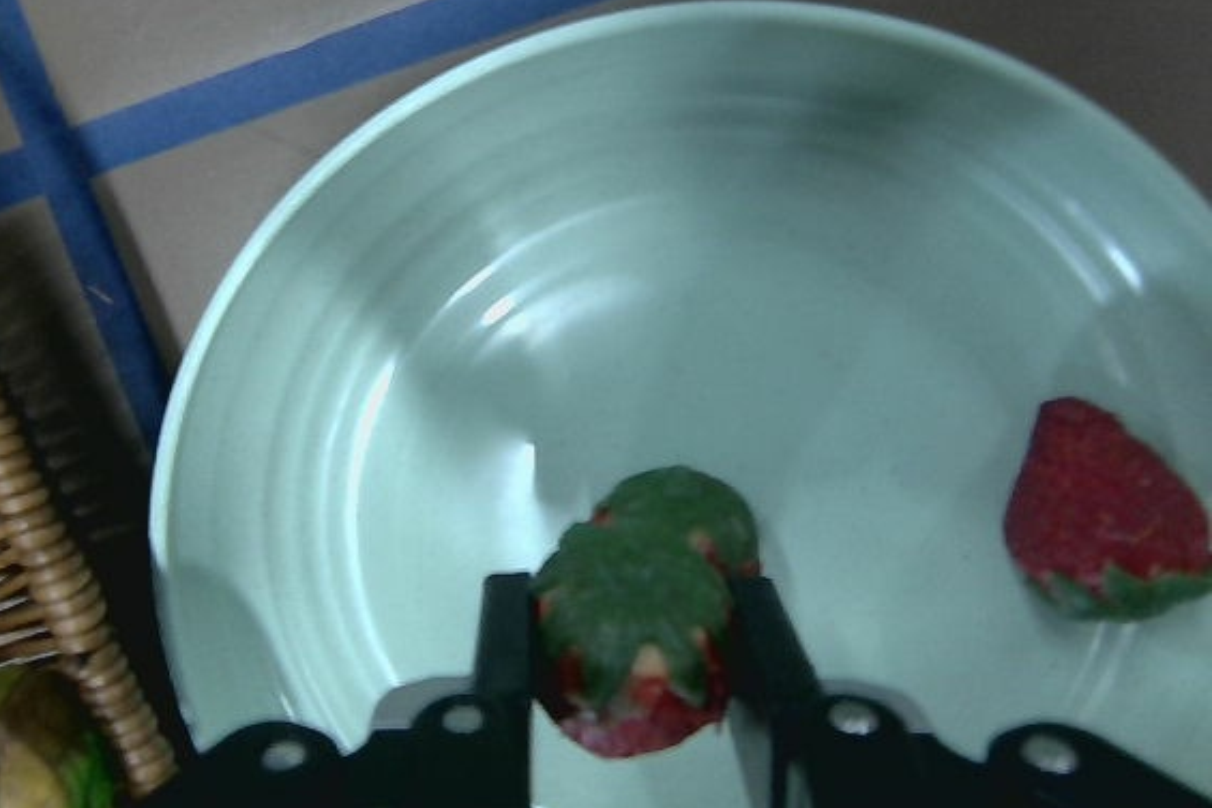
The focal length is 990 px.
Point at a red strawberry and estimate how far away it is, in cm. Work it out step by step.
Position in the image: (1105, 528)
Edge pixels: (1037, 585), (1161, 461)
Span in pixels = √((1161 - 1037)² + (585 - 461)²) = 175 px
Real span ≈ 3.1 cm
Distance from the camera = focal length × real span / span in pixels = 990 × 3.1 / 175 = 17.5 cm
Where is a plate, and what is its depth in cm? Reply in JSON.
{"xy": [786, 249], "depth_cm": 18.4}
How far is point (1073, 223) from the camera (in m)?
0.17
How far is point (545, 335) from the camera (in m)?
0.19
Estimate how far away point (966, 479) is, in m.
0.19
